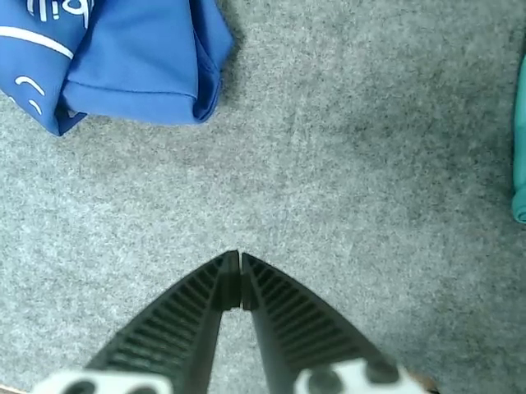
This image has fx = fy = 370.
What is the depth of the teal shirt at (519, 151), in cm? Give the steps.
Physical size ~ 8.6 cm
Endpoints: (519, 75), (519, 222)
Apparent size = 222 - 75 = 147 px
Depth = focal length * physical size / apparent size = 370 * 8.6 / 147 = 21.6 cm
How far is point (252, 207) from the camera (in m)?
0.25
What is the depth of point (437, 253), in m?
0.23
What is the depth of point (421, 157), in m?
0.23
